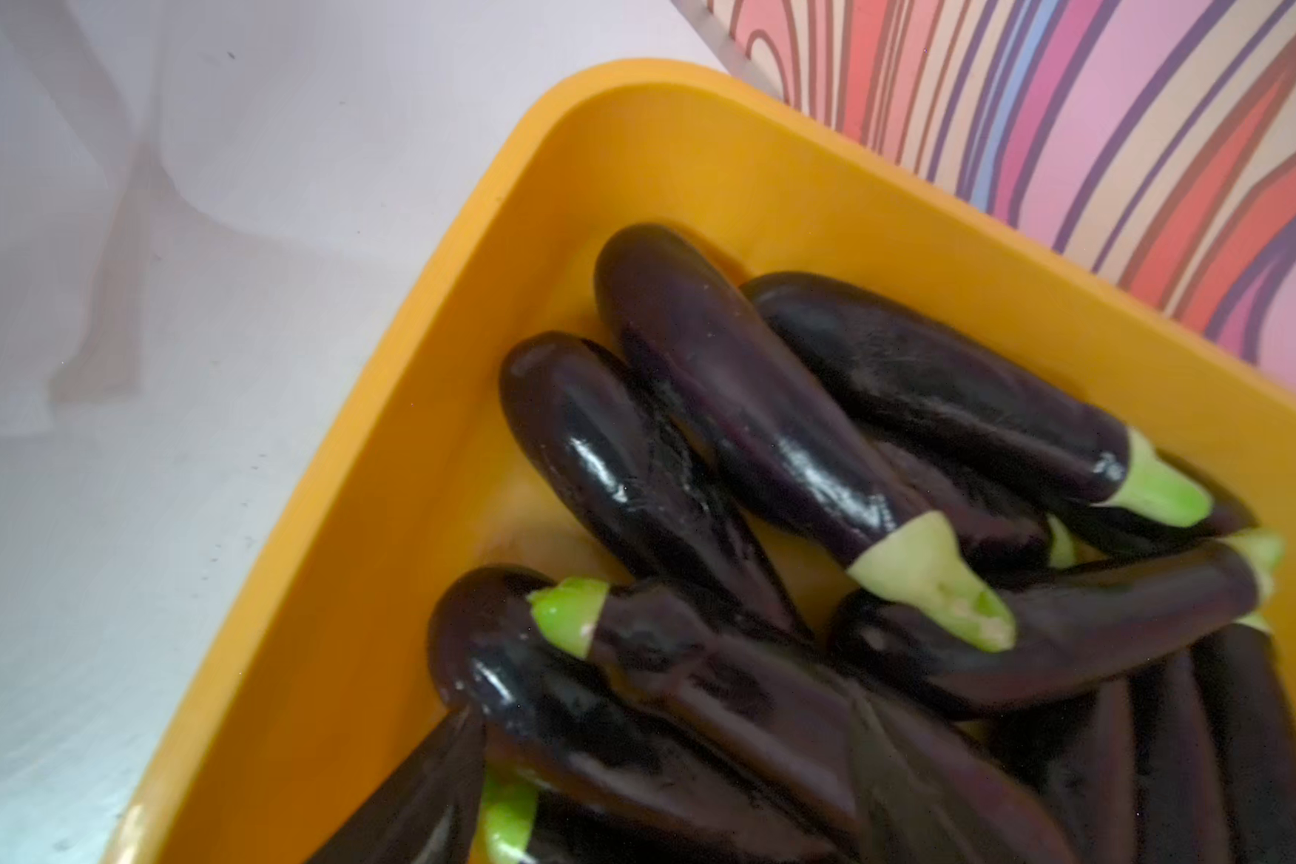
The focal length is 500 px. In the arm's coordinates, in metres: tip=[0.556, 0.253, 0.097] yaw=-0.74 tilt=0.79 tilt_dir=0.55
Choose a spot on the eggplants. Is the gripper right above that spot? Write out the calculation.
Eggplants: pixel (752, 399)
Going straight down, the gripper lands at: (651, 708)
Error right in the picture ≈ 0.024 m
Error up in the picture ≈ 0.070 m
Picture right, in the arm's axes = (cos(yaw), sin(yaw)) = (cos(-0.74), sin(-0.74)) = (0.738, -0.674)
Picture up, in the arm's axes = (-sin(yaw), cos(yaw)) = (0.674, 0.738)
Move = error right × picture right + error up × picture up = 0.024 × (0.738, -0.674) + 0.070 × (0.674, 0.738) = (0.065, 0.035) m
New position = tip + move = (0.556, 0.253) + (0.065, 0.035) = (0.621, 0.288) m
Length of the move = √(0.065² + 0.035²) = 0.074 m
Lined up (within 0.02 m)? 0.074 ≥ 0.02, so no
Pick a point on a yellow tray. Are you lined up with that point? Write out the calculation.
Yellow tray: pixel (523, 191)
Going straight down, the gripper lands at: (651, 708)
Error right in the picture ≈ -0.037 m
Error up in the picture ≈ 0.114 m
Picture right, in the arm's axes = (cos(yaw), sin(yaw)) = (cos(-0.74), sin(-0.74)) = (0.738, -0.674)
Picture up, in the arm's axes = (-sin(yaw), cos(yaw)) = (0.674, 0.738)
Move = error right × picture right + error up × picture up = -0.037 × (0.738, -0.674) + 0.114 × (0.674, 0.738) = (0.050, 0.109) m
New position = tip + move = (0.556, 0.253) + (0.050, 0.109) = (0.606, 0.362) m
Length of the move = √(0.050² + 0.109²) = 0.120 m
Lined up (within 0.02 m)? 0.120 ≥ 0.02, so no
